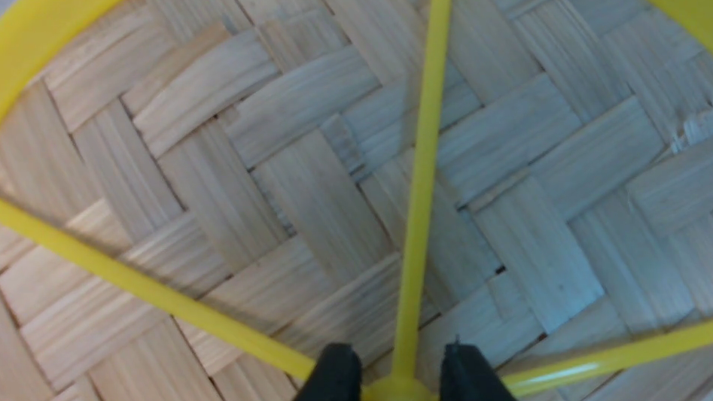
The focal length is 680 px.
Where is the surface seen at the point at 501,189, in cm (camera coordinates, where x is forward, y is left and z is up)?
(14.2, -3.1, 0.2)

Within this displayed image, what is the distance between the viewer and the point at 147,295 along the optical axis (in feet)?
0.457

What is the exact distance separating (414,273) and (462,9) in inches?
2.37

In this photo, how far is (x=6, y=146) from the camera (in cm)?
14.8

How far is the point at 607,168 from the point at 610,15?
0.036 metres

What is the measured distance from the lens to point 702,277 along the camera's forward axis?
14.0cm

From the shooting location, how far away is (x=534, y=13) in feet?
0.498

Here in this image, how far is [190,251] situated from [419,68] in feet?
0.203

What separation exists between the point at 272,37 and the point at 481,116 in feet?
0.158

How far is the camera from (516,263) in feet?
0.460

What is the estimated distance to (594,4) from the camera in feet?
0.500

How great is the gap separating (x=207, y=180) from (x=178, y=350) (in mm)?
35

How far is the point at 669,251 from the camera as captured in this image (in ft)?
0.462

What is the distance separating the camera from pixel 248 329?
137 mm

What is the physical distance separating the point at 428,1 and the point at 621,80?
0.046m

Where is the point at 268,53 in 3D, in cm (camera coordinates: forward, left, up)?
(14.8, 1.9, 3.1)

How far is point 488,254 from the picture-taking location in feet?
0.461

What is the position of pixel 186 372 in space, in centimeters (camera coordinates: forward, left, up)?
(13.8, 3.4, -3.5)
